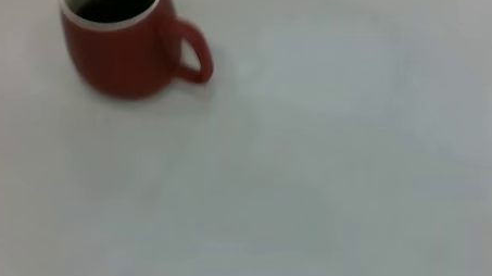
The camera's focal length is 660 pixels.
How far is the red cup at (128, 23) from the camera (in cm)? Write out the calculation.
Real span ≈ 8.8 cm
Opposite edges: (65, 39), (175, 13)
Span in pixels = √((175 − 65)² + (39 − 13)²) = 113 px
Depth = focal length × real span / span in pixels = 660 × 8.8 / 113 = 51.4 cm
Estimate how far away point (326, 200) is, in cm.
53.4
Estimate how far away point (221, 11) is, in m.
0.622
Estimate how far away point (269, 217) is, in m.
0.525
